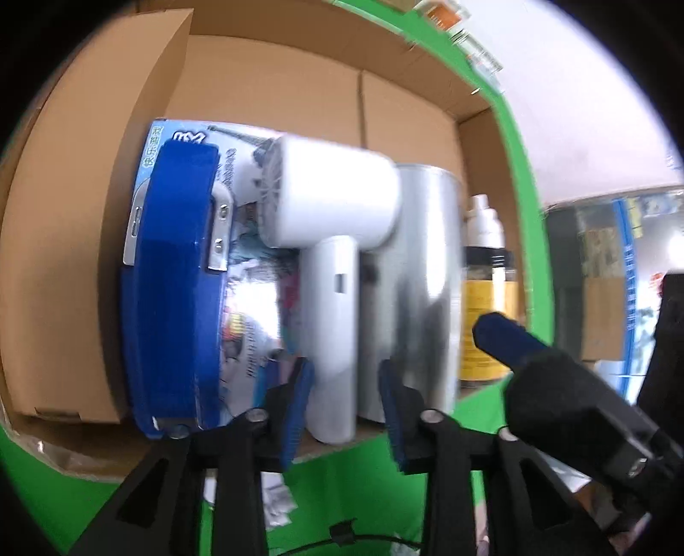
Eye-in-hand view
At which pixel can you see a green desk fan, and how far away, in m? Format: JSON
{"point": null, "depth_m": null}
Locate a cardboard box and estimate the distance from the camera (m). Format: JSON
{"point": [265, 89], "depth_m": 0.166}
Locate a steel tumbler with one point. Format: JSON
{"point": [419, 291]}
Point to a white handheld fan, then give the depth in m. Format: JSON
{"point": [331, 256], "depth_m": 0.116}
